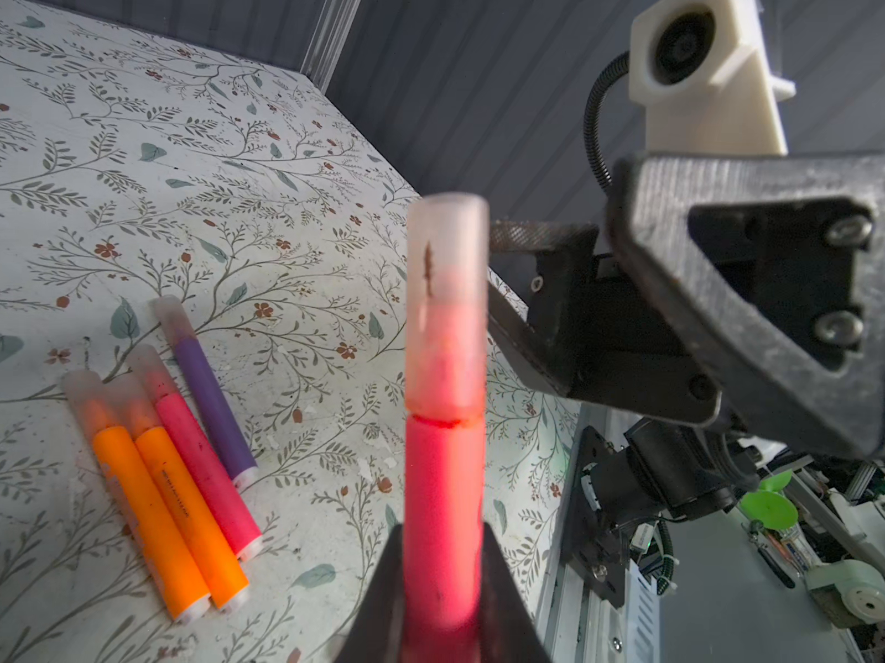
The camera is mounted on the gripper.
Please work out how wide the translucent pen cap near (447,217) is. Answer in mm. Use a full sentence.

To fit around the translucent pen cap near (447,217), the fingers should spread 14 mm.

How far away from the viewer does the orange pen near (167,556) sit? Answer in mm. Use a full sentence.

The range from the camera to the orange pen near (167,556) is 175 mm.

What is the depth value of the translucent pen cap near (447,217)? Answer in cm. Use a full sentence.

The translucent pen cap near (447,217) lies at roughly 6.2 cm from the camera.

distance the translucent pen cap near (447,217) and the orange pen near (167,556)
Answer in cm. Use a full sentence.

The actual distance between the translucent pen cap near (447,217) and the orange pen near (167,556) is close to 20.7 cm.

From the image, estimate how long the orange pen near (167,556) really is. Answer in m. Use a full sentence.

The actual length of the orange pen near (167,556) is close to 0.135 m.

